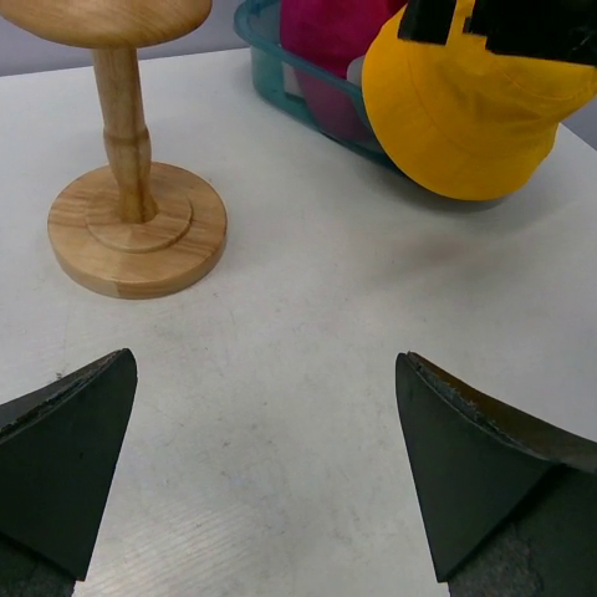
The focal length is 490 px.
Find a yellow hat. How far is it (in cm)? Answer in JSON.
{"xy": [464, 117], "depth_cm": 43.8}
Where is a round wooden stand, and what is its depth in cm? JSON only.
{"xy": [138, 226], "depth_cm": 41.8}
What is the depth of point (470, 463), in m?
0.09
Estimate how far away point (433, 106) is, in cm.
45.3
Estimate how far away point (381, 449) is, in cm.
36.0
